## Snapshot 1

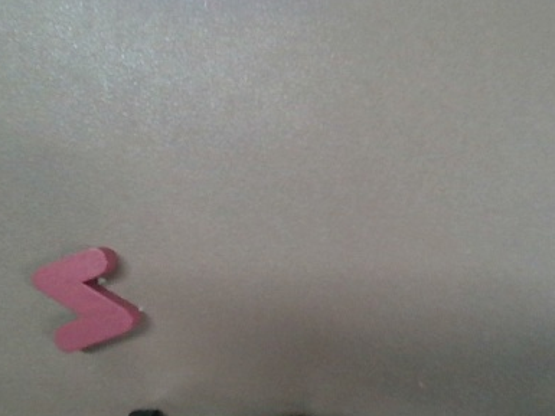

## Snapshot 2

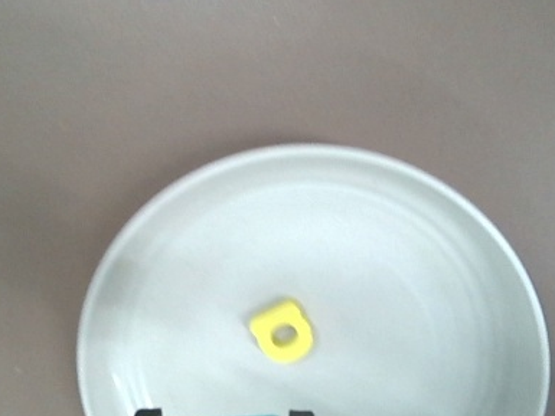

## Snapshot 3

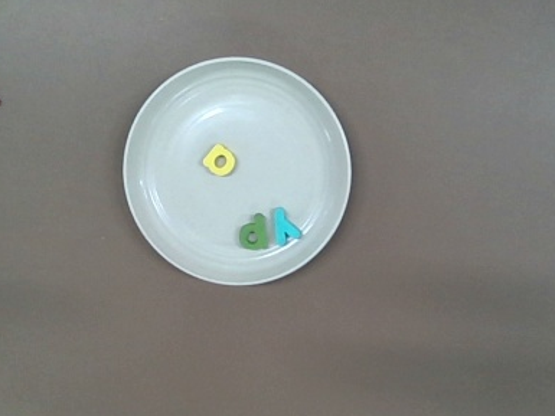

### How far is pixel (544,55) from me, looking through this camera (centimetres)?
49.3 centimetres

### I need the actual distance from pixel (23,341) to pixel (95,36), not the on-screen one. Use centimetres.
30.3 centimetres

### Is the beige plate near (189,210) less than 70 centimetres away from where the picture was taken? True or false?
true

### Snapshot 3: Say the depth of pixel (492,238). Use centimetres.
51.7 centimetres

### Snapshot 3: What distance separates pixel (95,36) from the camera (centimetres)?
49.7 centimetres

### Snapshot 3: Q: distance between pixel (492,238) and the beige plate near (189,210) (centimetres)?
28.0 centimetres

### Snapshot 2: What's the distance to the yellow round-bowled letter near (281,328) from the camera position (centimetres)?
25.0 centimetres

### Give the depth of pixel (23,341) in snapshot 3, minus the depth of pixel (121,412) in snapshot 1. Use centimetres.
39.0 centimetres

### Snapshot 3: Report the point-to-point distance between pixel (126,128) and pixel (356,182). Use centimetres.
21.5 centimetres

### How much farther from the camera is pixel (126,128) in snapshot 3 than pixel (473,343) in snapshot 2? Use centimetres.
26.7 centimetres

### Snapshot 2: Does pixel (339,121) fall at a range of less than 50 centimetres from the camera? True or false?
true

